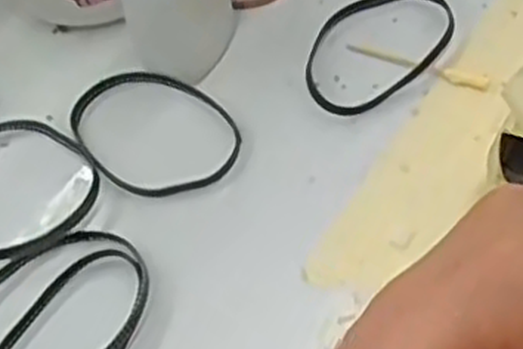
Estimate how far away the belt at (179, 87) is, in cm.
32.3
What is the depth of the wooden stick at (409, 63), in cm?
33.8
